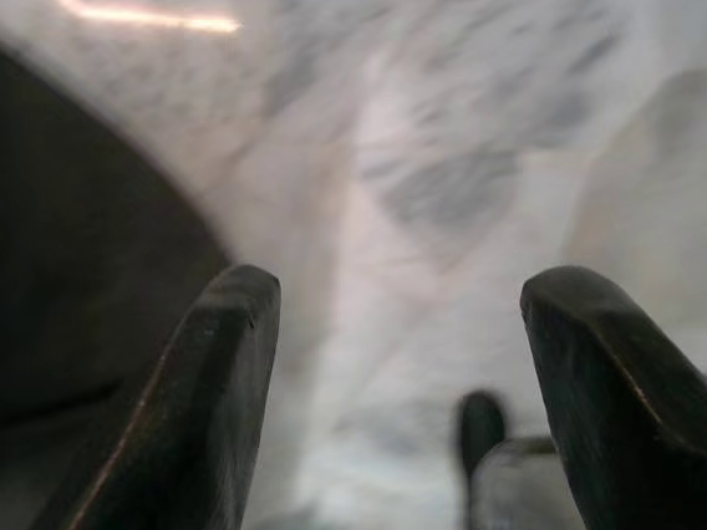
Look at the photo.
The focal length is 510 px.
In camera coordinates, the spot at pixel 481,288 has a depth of 0.651 metres.
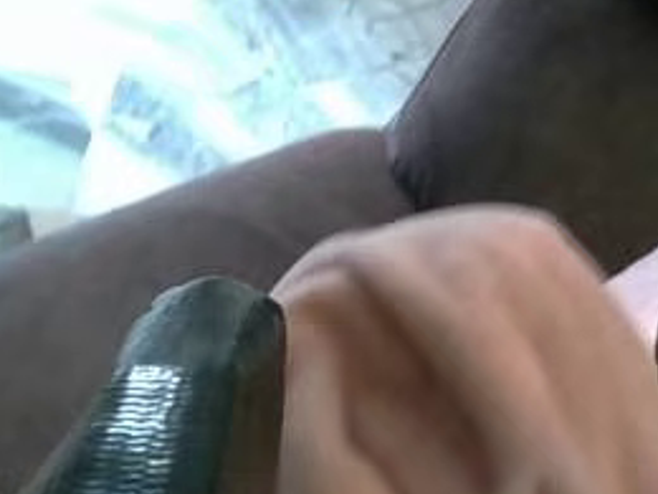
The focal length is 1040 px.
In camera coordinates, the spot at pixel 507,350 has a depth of 0.152 metres.
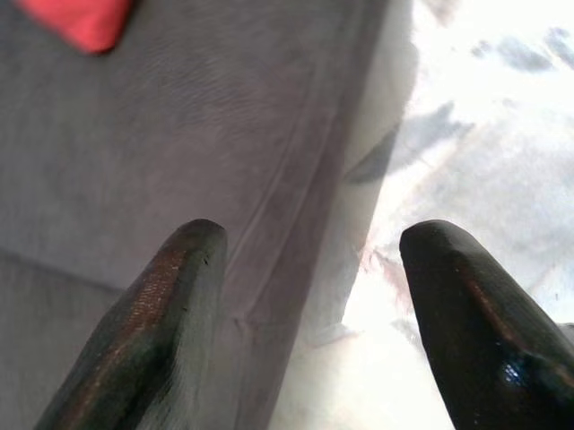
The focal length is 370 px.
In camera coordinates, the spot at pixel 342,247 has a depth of 0.682 metres.
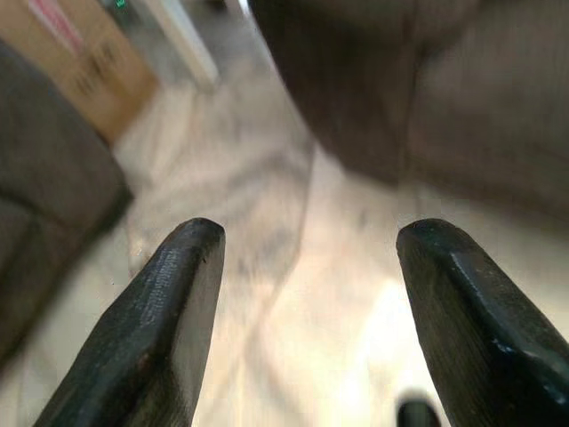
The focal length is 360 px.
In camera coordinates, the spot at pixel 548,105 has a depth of 0.353 metres.
